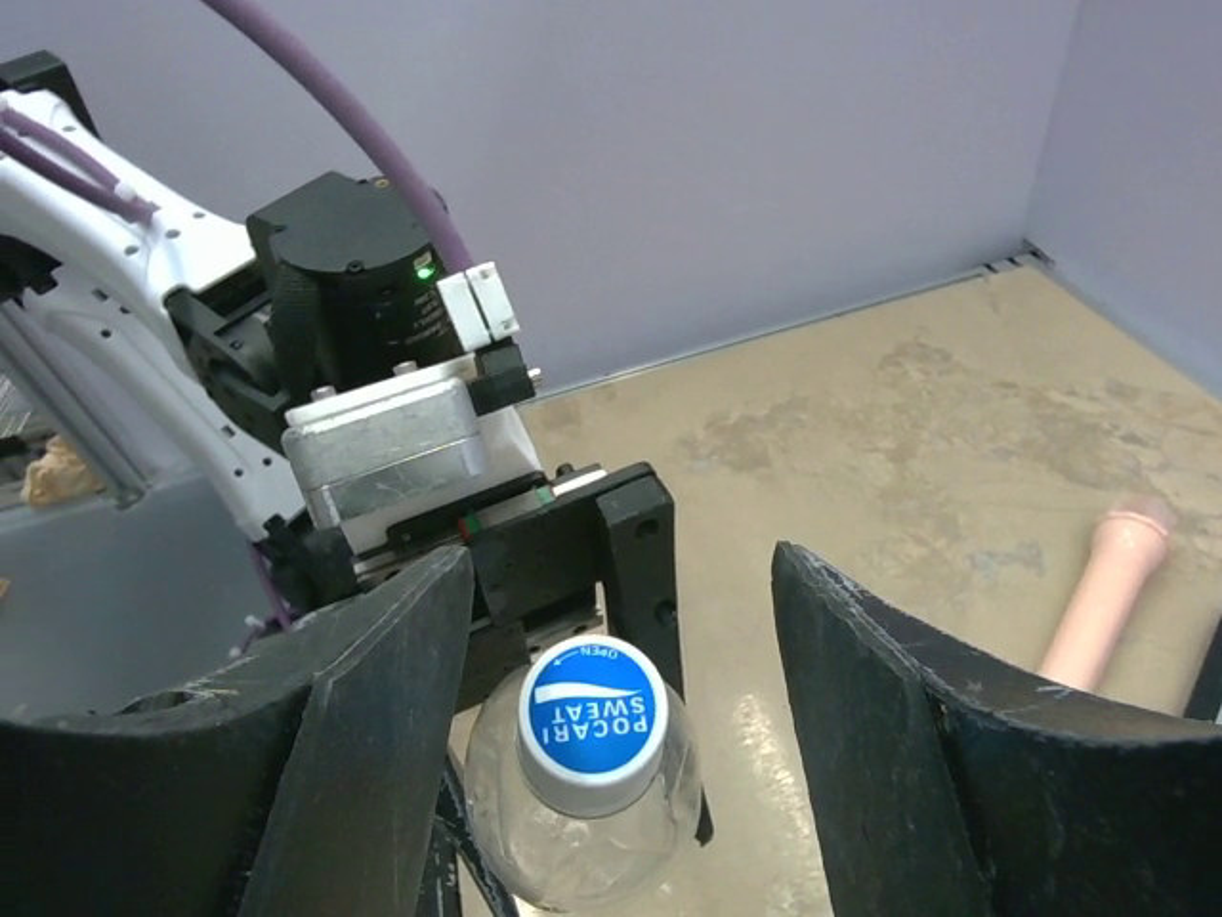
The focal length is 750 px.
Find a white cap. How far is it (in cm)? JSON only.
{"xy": [592, 705], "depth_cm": 14.1}
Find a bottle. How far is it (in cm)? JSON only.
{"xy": [583, 772], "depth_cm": 13.5}
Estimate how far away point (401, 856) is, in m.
0.107
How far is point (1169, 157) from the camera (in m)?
0.673
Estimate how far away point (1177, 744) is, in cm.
4.1
